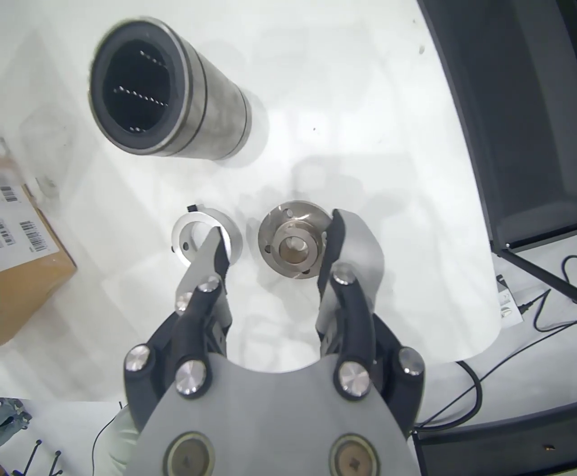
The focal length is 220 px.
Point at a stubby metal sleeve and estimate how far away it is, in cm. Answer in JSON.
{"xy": [180, 104], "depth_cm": 8.0}
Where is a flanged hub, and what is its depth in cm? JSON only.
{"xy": [293, 245], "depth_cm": 13.1}
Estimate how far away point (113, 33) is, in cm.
7.7
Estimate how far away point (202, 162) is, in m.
0.157
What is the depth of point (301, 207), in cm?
12.9
